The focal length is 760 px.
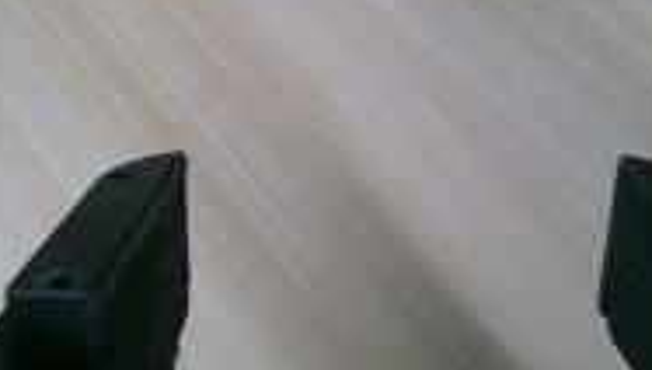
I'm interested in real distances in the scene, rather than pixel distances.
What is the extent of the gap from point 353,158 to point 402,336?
3.8cm

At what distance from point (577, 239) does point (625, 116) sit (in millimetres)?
29

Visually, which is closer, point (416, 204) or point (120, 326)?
point (120, 326)

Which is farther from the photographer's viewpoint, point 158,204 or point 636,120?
point 636,120

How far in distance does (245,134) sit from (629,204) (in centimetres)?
9.0

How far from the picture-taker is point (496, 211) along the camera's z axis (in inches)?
6.13

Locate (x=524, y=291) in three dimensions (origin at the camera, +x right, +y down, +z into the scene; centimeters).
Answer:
(3.9, 2.1, 15.1)

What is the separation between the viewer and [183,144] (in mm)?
166

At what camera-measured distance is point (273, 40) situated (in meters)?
0.171

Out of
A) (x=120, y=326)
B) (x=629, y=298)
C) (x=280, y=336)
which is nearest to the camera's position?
(x=120, y=326)

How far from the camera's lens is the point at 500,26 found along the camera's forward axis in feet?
0.546

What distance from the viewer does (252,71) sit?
0.169 m

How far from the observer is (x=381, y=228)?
0.515 ft

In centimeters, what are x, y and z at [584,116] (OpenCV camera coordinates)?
(5.4, -1.4, 15.9)

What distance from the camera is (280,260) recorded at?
157mm

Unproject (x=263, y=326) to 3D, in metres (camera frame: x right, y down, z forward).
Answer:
(-0.013, 0.028, 0.154)

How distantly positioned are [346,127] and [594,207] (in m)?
0.054

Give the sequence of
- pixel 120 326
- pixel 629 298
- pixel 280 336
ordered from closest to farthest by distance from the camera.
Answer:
pixel 120 326 < pixel 629 298 < pixel 280 336

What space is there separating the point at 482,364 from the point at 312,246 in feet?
0.135

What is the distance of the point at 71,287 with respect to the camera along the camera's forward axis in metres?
0.068

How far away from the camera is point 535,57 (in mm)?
164

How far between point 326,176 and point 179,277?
0.226 feet
